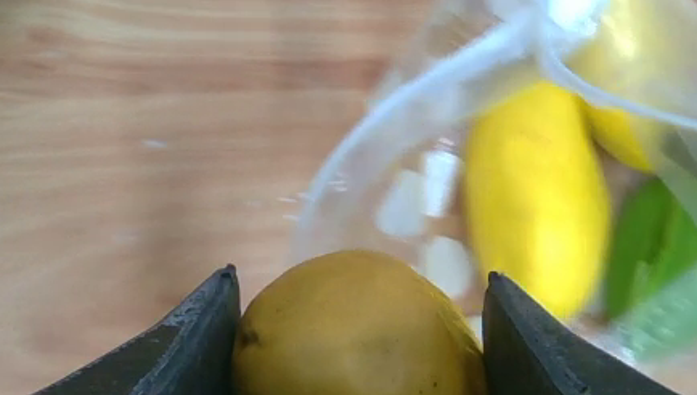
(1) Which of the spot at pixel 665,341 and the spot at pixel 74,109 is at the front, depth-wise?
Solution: The spot at pixel 74,109.
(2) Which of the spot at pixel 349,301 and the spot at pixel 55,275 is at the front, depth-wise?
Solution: The spot at pixel 349,301.
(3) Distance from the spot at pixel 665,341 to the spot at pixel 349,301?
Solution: 11.1 inches.
